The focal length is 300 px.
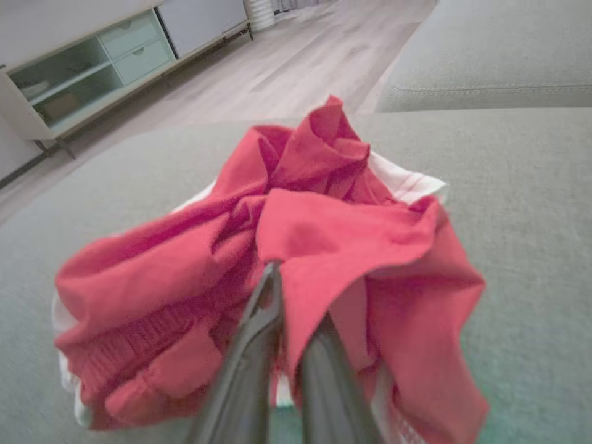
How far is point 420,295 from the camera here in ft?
0.368

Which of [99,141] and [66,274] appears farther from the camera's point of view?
[99,141]

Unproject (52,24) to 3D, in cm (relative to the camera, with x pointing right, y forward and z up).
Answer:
(-145.2, 178.1, 118.7)

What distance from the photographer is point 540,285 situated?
142 mm

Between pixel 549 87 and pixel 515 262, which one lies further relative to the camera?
pixel 549 87

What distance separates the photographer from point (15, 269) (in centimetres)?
29.0

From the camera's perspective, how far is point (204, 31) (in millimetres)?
2306

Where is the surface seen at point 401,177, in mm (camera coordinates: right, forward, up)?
(56, 166, 23)

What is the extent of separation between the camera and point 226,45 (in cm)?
293.0

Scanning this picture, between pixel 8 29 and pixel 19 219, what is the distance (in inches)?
79.51

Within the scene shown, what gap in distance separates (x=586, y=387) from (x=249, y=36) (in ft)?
11.295

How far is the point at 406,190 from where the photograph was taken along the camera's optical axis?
16.1cm

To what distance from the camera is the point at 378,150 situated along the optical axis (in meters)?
0.267

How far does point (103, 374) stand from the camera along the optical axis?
0.118m

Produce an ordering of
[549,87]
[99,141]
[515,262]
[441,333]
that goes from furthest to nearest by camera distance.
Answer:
[99,141] → [549,87] → [515,262] → [441,333]

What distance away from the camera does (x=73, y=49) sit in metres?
1.684

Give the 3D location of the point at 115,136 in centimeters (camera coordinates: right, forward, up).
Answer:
(-107.0, 179.0, 50.7)

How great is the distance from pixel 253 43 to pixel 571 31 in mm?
2712

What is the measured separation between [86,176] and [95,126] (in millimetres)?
2091

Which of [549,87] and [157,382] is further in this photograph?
[549,87]

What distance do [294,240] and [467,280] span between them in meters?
0.066

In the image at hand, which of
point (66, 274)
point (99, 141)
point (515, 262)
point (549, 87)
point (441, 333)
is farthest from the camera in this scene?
point (99, 141)

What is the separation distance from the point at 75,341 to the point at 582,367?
204mm
